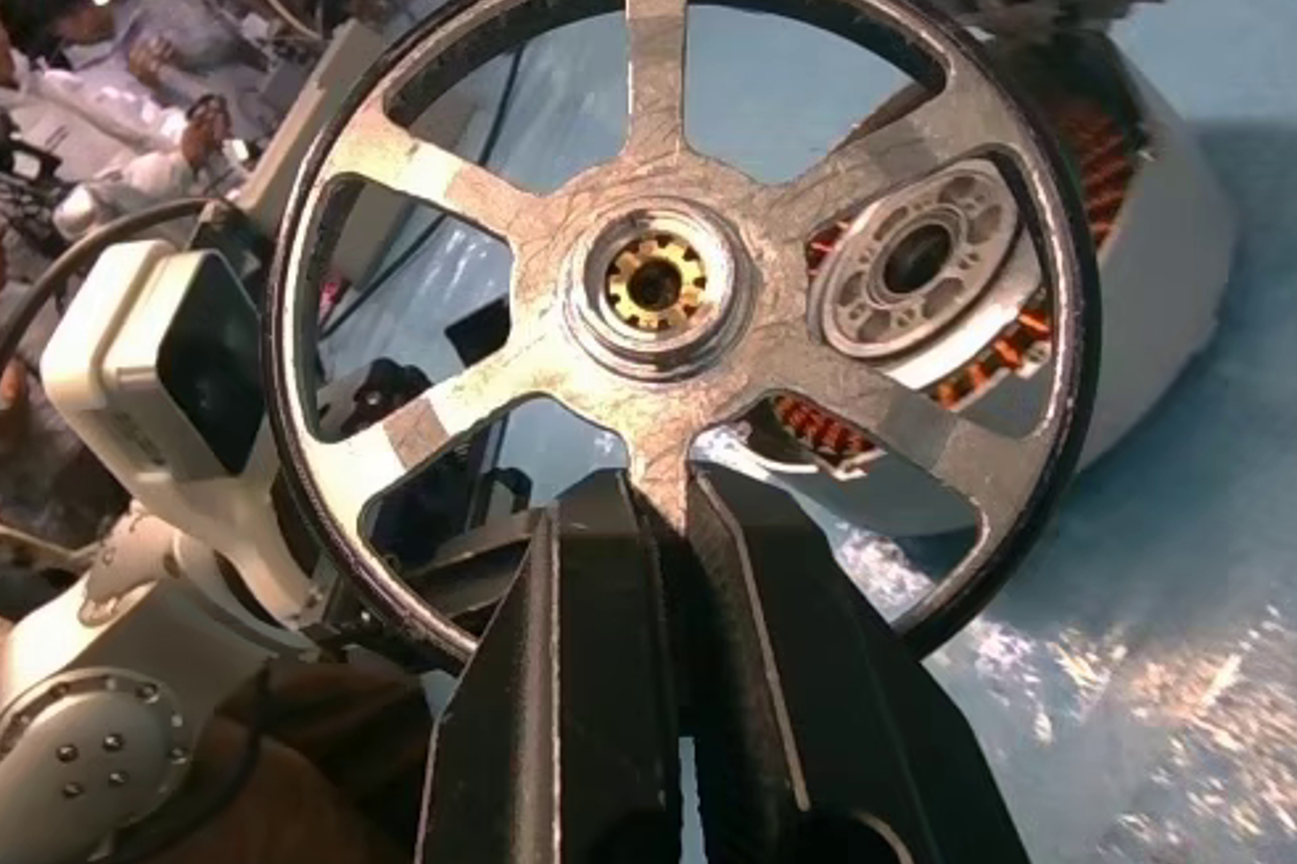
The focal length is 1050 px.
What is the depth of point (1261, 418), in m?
0.167
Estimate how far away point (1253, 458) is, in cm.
16.5
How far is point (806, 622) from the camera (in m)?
0.072
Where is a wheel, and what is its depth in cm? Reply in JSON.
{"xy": [666, 313], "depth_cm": 10.3}
